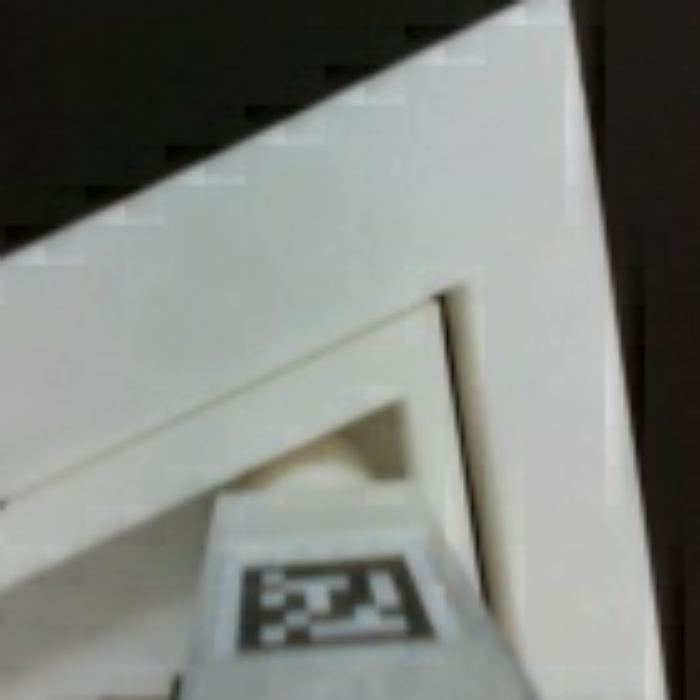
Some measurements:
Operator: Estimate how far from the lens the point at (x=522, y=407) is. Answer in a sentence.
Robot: The range from the camera to the point at (x=522, y=407) is 12.2 centimeters.
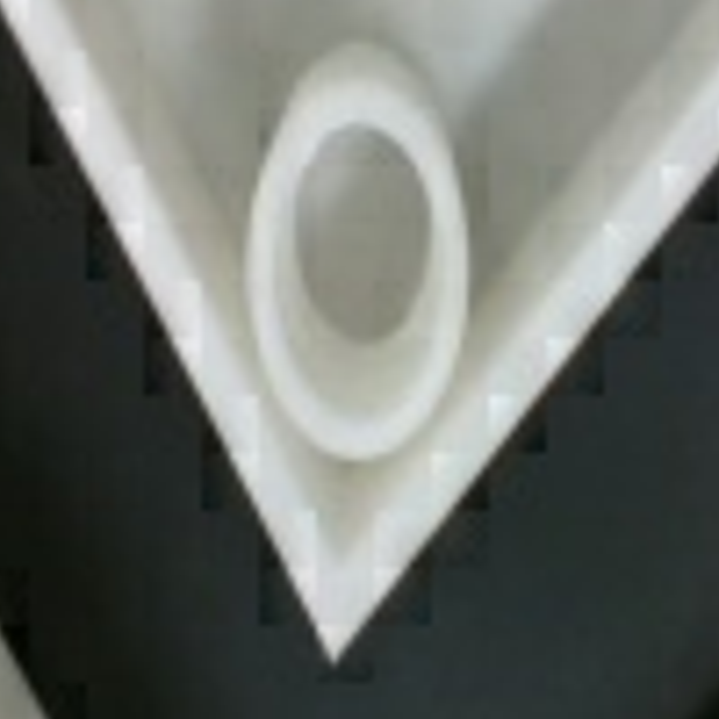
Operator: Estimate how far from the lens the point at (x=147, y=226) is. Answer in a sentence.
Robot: The range from the camera to the point at (x=147, y=226) is 16.4 centimeters.
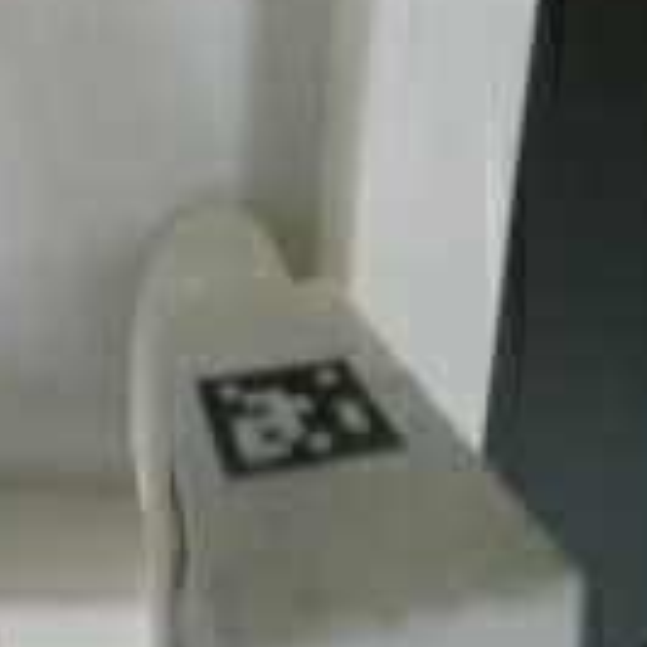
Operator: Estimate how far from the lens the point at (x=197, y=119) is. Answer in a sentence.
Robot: The range from the camera to the point at (x=197, y=119) is 14.5 centimeters.
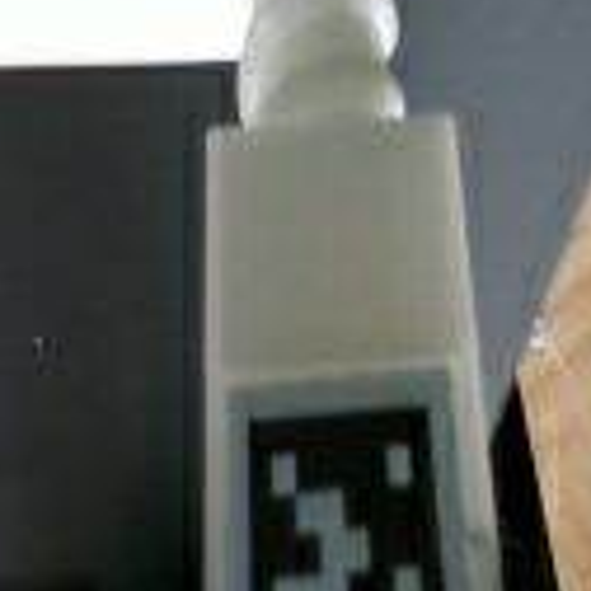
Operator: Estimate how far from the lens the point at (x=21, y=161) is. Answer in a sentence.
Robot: The range from the camera to the point at (x=21, y=161) is 30.3 centimeters.
